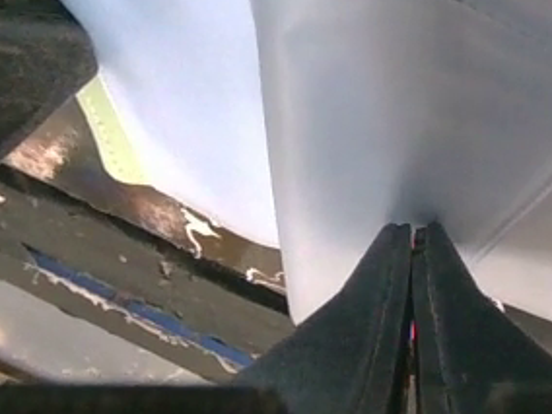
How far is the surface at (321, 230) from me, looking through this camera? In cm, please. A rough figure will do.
16 cm
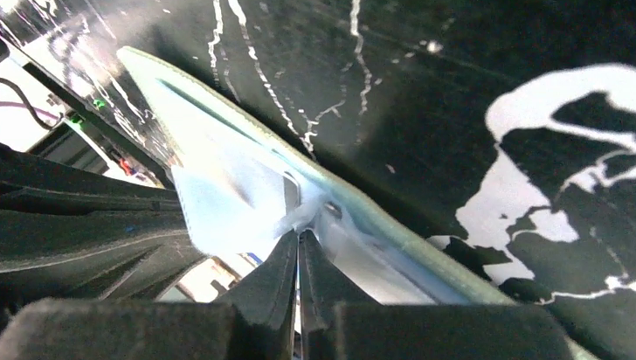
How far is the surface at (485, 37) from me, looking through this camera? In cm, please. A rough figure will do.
5 cm
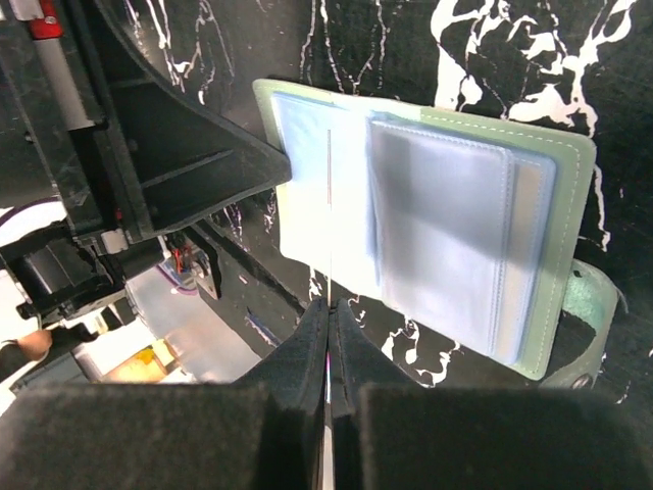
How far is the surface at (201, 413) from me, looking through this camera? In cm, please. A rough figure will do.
3 cm
